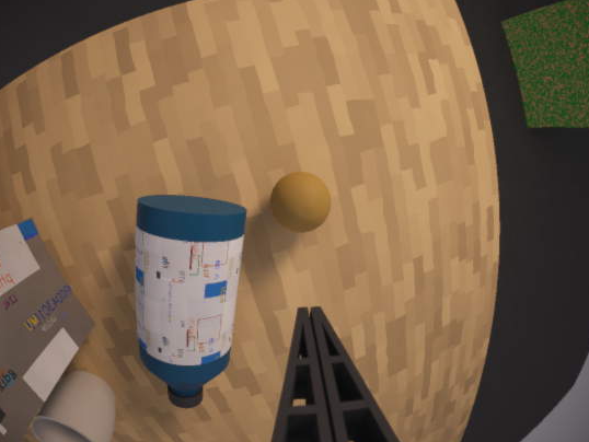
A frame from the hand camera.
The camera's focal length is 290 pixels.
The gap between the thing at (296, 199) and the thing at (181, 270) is 18 mm.
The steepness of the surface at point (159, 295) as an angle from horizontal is 21 deg.
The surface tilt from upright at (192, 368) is 77 deg.
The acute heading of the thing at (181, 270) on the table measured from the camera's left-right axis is 81 deg.
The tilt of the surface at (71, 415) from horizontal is 89 deg.
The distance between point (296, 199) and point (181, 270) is 82 mm.
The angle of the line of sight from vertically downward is 18 deg.
